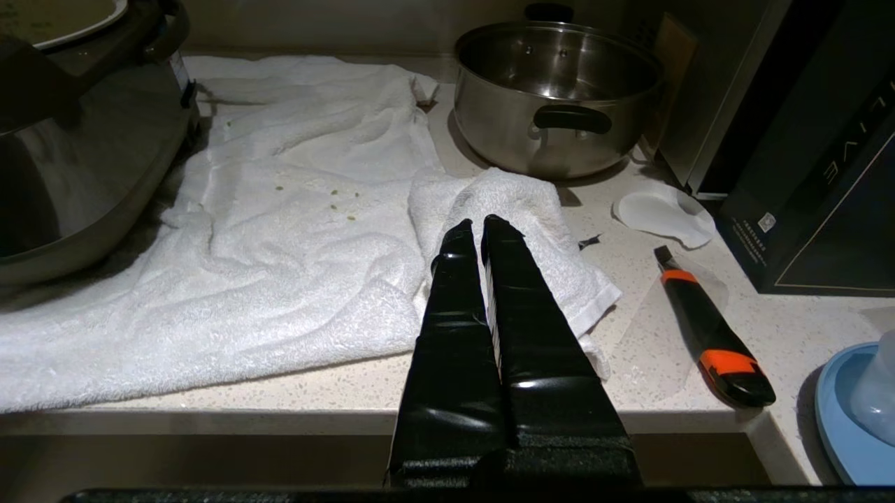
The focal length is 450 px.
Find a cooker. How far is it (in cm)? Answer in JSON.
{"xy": [84, 154], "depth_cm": 34.4}
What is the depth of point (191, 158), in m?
0.51
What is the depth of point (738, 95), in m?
0.43
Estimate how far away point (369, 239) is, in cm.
44.6
